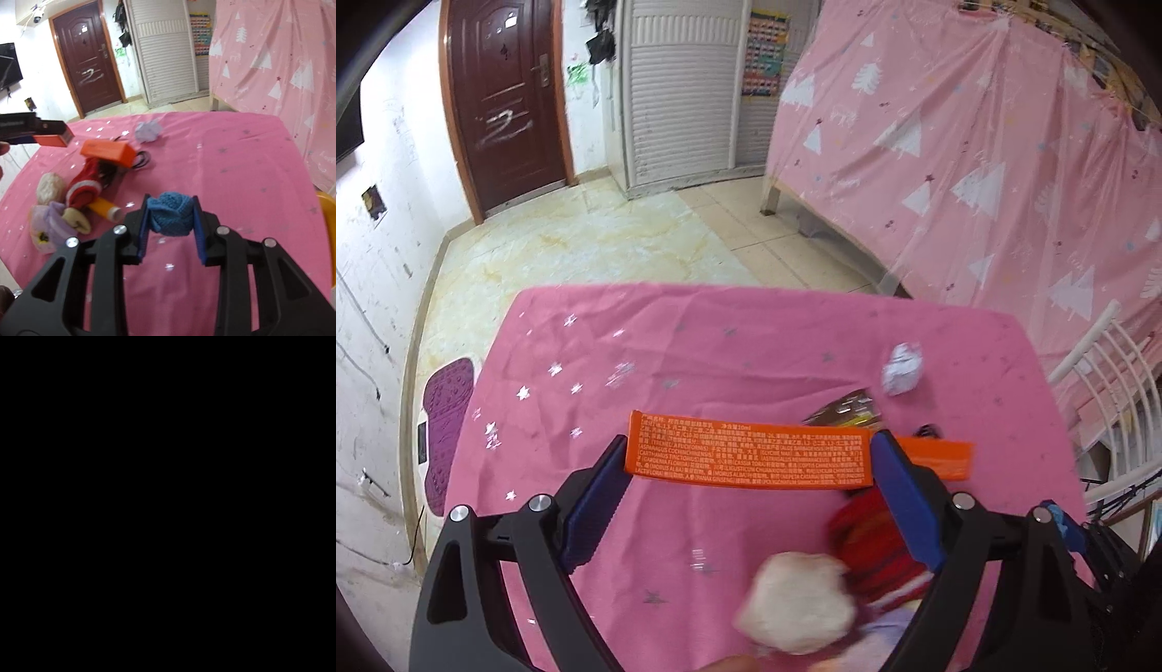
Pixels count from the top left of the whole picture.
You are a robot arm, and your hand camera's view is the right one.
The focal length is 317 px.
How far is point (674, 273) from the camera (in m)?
1.401
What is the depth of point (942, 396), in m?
0.231
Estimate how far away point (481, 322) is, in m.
1.108
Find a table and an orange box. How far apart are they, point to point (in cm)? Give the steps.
Table: at (697, 320), depth: about 24.7 cm
Orange box: at (750, 458), depth: about 10.2 cm
Offset across the image: about 7.3 cm
Depth offset = 24.7 - 10.2 = 14.5 cm
Total distance = sqrt(offset across the image^2 + depth offset^2) = sqrt(7.3^2 + 14.5^2) = 16.2 cm
